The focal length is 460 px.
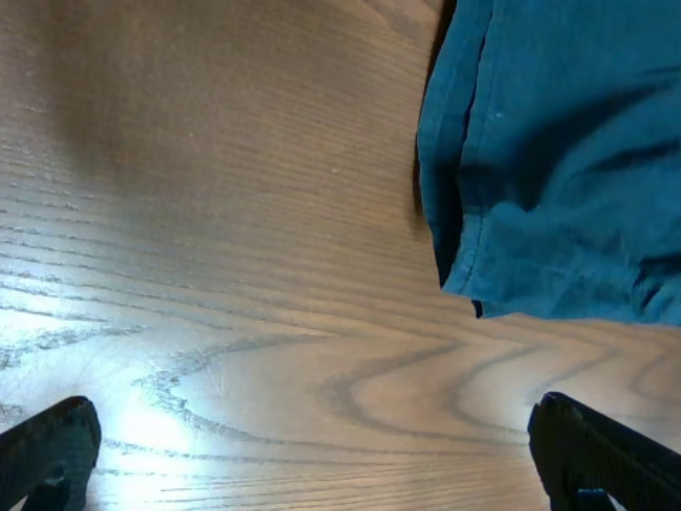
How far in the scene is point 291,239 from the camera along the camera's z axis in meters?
0.260

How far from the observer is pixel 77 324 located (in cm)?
21.8

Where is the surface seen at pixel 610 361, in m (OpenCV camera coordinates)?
(0.247, 0.097, 0.433)

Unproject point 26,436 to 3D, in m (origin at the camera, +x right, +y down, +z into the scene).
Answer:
(-0.050, 0.029, 0.070)

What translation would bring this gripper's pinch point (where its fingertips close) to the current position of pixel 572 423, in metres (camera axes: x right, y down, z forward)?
(0.047, -0.004, -0.012)

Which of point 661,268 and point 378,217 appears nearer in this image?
point 378,217

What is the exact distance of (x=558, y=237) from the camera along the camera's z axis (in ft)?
1.107

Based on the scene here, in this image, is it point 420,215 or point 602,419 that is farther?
point 420,215

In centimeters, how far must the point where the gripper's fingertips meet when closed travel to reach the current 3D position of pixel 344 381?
21.0

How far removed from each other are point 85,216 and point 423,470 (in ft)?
0.971

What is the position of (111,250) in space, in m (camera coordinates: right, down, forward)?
(-0.111, -0.002, 0.217)

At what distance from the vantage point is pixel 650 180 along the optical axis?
0.363 m

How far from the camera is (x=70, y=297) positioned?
8.40 inches

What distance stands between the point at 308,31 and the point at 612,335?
1.219ft

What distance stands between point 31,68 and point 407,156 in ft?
0.645

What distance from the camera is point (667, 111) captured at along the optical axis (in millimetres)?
354

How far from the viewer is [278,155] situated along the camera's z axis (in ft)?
0.803

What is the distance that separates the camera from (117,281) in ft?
0.727

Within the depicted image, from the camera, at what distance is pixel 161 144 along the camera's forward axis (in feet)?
0.711

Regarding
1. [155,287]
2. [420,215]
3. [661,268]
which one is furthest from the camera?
[661,268]

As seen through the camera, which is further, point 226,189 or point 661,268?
point 661,268

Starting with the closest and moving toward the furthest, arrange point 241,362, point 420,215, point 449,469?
point 241,362 < point 420,215 < point 449,469

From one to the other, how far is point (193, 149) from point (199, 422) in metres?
0.152

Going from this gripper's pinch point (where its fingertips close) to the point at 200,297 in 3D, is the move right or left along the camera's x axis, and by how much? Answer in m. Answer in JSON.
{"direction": "left", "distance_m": 0.069}

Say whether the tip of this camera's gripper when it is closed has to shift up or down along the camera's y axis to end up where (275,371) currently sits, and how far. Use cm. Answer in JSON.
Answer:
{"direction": "down", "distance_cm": 3.5}

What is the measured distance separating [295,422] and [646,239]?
309 mm

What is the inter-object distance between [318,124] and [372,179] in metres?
0.047
